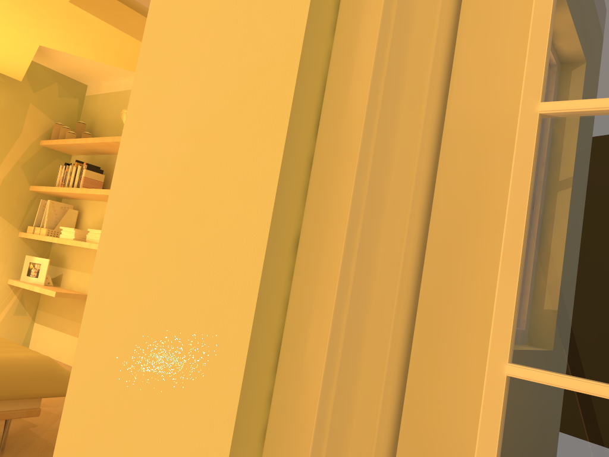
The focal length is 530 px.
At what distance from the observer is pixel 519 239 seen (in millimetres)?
654

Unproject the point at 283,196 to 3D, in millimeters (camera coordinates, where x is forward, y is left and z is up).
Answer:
(649, 26, 40)

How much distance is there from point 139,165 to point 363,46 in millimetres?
377

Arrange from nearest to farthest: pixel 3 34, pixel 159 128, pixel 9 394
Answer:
pixel 159 128 < pixel 9 394 < pixel 3 34

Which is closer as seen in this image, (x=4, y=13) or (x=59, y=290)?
(x=4, y=13)

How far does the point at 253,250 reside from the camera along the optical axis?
0.64 meters

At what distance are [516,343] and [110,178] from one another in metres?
4.18

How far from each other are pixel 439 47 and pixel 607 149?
254 millimetres

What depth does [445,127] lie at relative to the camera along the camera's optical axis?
73 cm

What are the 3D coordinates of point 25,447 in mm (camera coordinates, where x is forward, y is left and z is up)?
(2385, 1260, -988)

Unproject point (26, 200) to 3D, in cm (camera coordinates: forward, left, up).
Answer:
(447, 235, 24)

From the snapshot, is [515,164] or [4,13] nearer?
[515,164]

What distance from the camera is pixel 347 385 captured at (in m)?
0.66

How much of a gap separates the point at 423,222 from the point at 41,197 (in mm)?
4560

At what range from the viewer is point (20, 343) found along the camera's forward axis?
451 cm

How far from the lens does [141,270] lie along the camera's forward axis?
2.48 feet

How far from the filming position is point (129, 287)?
2.51 feet

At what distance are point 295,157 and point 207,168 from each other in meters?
0.13

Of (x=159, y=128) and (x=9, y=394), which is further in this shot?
(x=9, y=394)

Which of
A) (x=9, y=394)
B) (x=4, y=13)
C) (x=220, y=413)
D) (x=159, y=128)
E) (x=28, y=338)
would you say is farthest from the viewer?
(x=28, y=338)

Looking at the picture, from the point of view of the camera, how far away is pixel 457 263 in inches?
26.9

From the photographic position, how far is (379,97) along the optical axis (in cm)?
68

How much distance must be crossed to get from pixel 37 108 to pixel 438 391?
4.69 m
